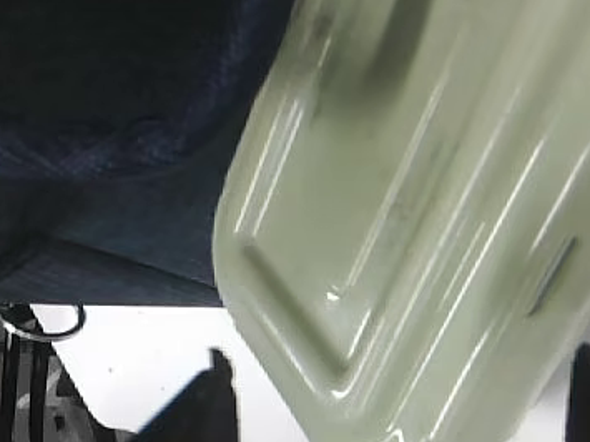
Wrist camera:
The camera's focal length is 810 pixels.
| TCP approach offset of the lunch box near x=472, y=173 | 42 millimeters |
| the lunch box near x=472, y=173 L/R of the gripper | Right |
